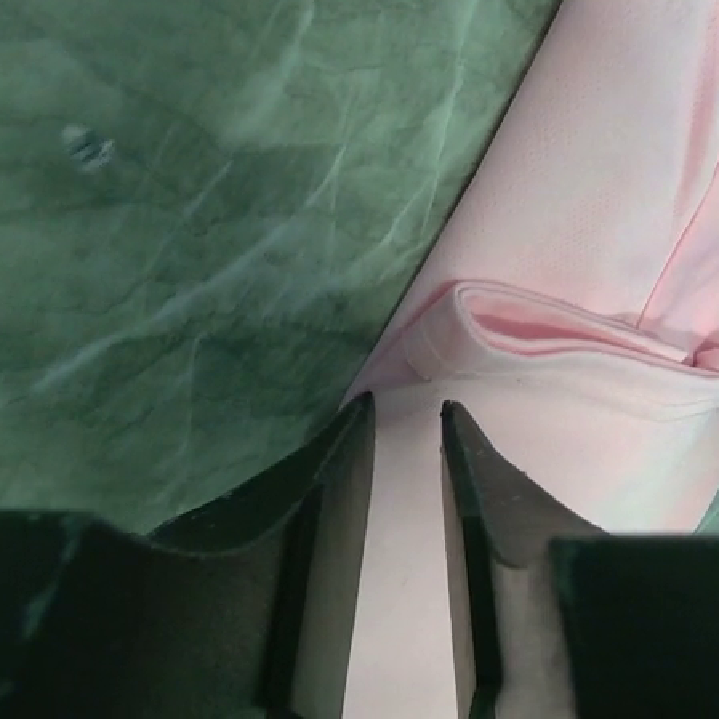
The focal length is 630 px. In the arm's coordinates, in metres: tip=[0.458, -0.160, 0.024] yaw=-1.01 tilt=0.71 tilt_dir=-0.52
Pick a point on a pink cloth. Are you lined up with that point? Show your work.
Pink cloth: at (718, 135)
Going straight down, the gripper lands at: (385, 394)
Gap right in the picture: about 0.105 m
Gap up in the picture: about 0.049 m
Picture right, in the arm's axes = (cos(yaw), sin(yaw)) = (cos(-1.01), sin(-1.01)) = (0.532, -0.847)
Picture up, in the arm's axes = (-sin(yaw), cos(yaw)) = (0.847, 0.532)
Move = gap right * picture right + gap up * picture up = 0.105 * (0.532, -0.847) + 0.049 * (0.847, 0.532) = (0.097, -0.063) m
Goal = tip + move = (0.458, -0.160) + (0.097, -0.063) = (0.555, -0.223) m
Distance to move = sqrt(0.097^2 + (-0.063)^2) = 0.116 m
Lined up (within 0.02 m)? 0.116 >= 0.02, so no
